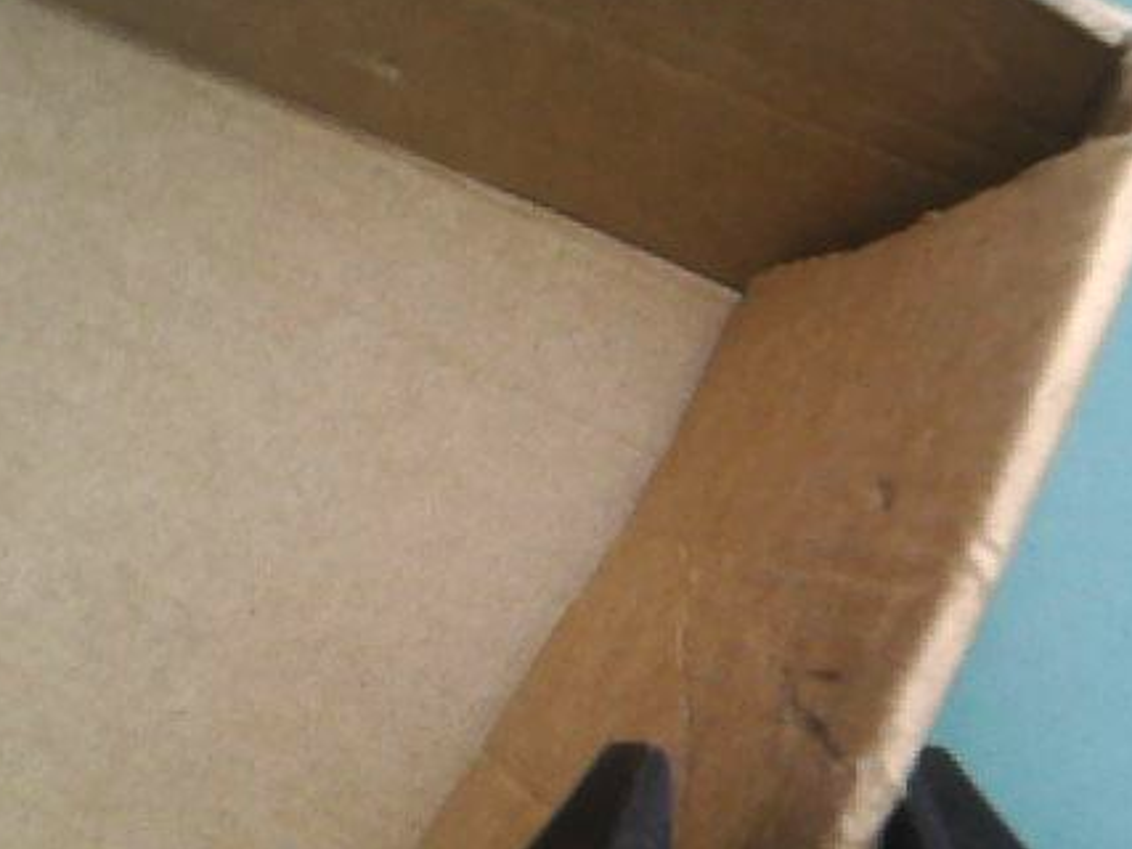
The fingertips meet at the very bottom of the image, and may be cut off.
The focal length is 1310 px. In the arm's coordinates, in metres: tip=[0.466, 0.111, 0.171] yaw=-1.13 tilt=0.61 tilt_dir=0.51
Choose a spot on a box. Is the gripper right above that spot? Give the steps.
Box: pixel (489, 351)
Spot straight below the gripper: (775, 840)
Offset right in the image ≈ -0.052 m
Offset up in the image ≈ 0.077 m
Image right, in the arm's axes = (cos(yaw), sin(yaw)) = (cos(-1.13), sin(-1.13)) = (0.427, -0.904)
Image up, in the arm's axes = (-sin(yaw), cos(yaw)) = (0.904, 0.427)
Move = offset right · image right + offset up · image up = -0.052 · (0.427, -0.904) + 0.077 · (0.904, 0.427) = (0.047, 0.080) m
New position = tip + move = (0.466, 0.111) + (0.047, 0.080) = (0.513, 0.191) m
Distance to move = √(0.047² + 0.080²) = 0.093 m
Lined up (within 0.02 m)? 0.093 ≥ 0.02, so no
